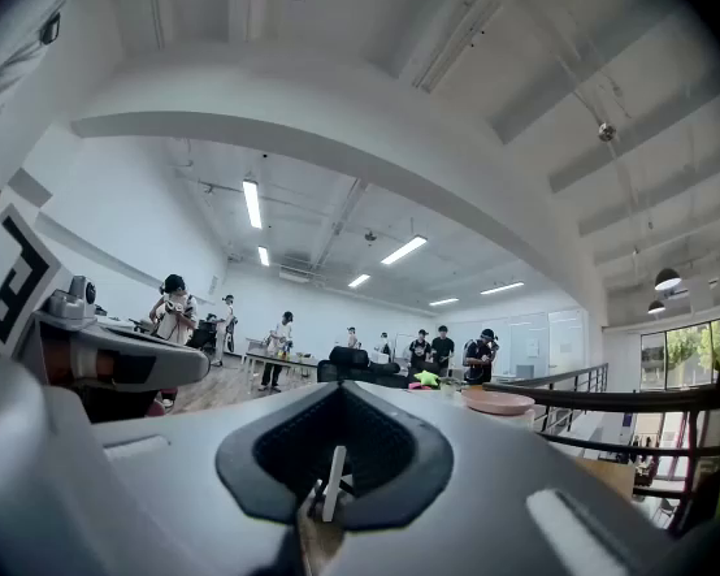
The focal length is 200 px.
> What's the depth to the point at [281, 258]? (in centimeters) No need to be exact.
about 528 cm
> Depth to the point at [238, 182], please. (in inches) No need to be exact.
about 105 in
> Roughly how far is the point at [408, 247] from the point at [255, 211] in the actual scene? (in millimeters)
about 2517 mm
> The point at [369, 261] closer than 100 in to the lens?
nope
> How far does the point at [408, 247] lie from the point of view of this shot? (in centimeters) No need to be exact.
about 319 cm
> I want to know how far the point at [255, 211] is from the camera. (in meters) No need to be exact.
about 2.63 m
